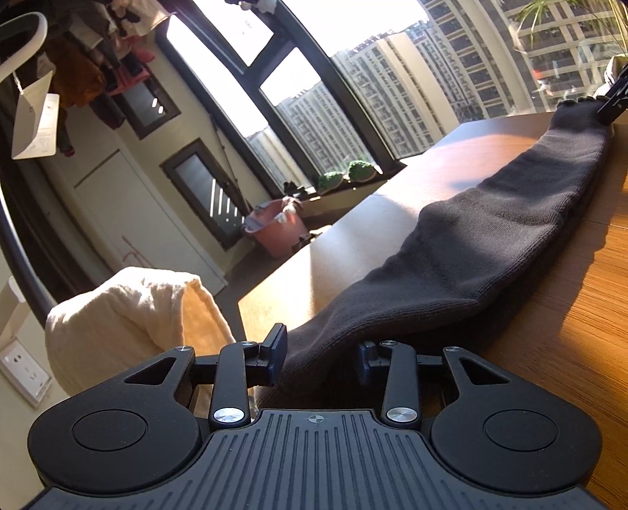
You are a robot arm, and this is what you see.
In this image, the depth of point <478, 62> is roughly 0.83 metres.
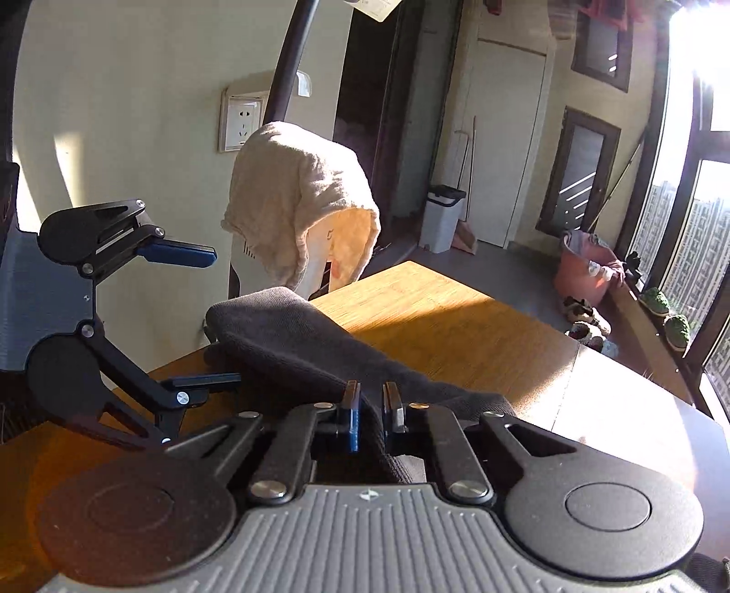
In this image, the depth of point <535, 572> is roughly 0.03 metres.
